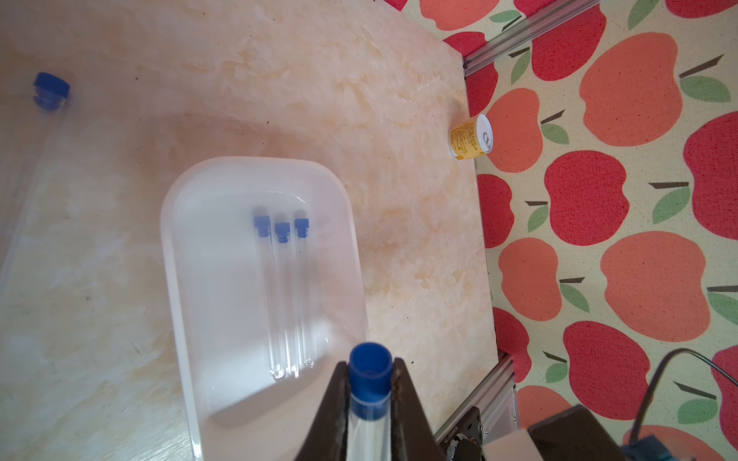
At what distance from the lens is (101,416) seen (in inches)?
7.46

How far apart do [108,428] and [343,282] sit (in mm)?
210

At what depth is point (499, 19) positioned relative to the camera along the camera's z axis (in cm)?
56.6

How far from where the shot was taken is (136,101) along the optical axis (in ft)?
0.714

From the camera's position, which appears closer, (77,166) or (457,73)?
(77,166)

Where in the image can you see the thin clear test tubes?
(284, 299)

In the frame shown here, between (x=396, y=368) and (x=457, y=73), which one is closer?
(x=396, y=368)

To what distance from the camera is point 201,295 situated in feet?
0.769

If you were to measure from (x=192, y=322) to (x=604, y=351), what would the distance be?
745 mm

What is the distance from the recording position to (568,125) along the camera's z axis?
0.557 metres

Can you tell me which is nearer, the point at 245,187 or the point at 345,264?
the point at 245,187

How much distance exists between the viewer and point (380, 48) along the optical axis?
1.413 ft

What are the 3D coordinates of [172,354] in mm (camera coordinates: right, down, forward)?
(-163, 103, 219)

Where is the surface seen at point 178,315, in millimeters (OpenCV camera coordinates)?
(-123, 56, 171)

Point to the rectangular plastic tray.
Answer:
(255, 163)

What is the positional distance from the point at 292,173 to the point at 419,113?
33.2 cm

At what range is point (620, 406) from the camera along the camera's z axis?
528mm

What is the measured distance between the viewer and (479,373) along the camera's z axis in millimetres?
558

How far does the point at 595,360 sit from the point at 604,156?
40.3 cm
